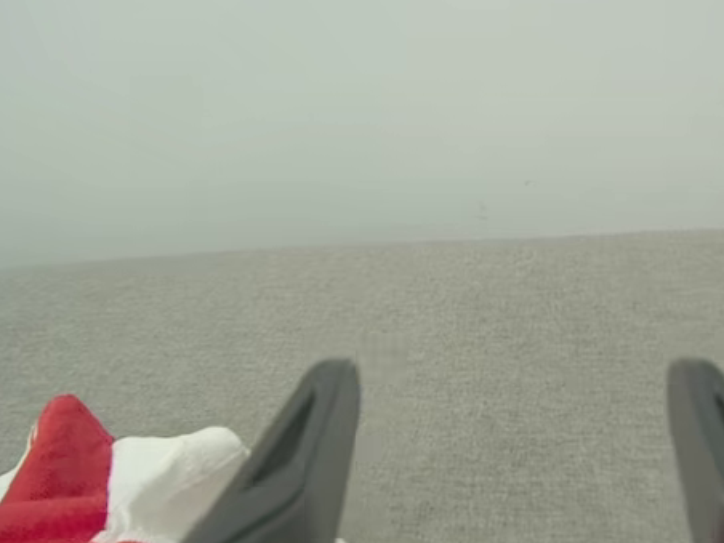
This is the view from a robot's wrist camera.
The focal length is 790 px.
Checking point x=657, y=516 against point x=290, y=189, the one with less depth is point x=657, y=516.
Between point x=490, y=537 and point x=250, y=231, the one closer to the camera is point x=490, y=537.
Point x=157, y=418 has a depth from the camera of 37.6 cm.
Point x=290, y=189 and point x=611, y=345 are 39.1 cm apart.
